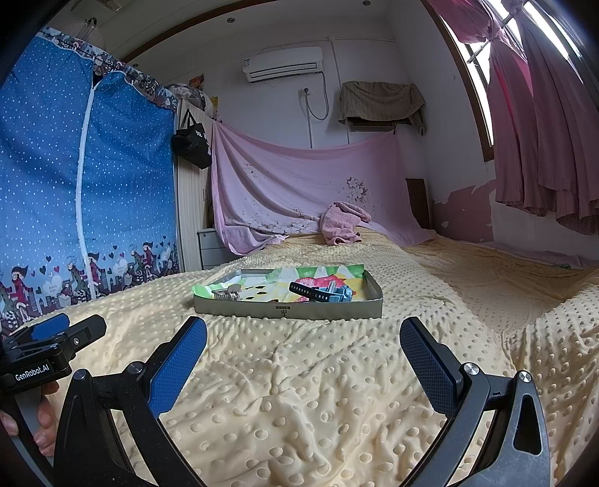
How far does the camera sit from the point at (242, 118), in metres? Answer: 1.965 metres.
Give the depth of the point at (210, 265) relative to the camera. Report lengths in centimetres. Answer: 167.0 centimetres.
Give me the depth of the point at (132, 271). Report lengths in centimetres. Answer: 88.6 centimetres.
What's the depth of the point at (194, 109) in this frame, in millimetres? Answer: 1483 millimetres.
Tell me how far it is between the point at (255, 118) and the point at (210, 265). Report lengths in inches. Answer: 57.6 inches.
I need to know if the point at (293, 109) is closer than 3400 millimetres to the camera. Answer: Yes.
